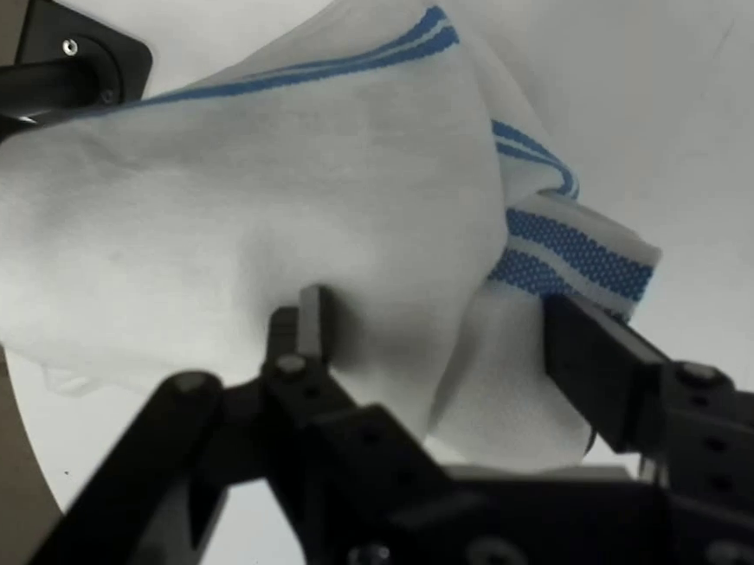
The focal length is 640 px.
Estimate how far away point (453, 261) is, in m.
0.154
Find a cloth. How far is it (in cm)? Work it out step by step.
Location: (338, 170)
Endpoints: (44, 127), (656, 260)
Size in the image = sqrt((656 - 44)^2 + (260 - 127)^2) = 626 px
Real size: about 17.0 cm
Distance = focal length * real size / size in the image = 640 * 17.0 / 626 = 17.4 cm
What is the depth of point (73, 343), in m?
0.178
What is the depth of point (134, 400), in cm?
51.7
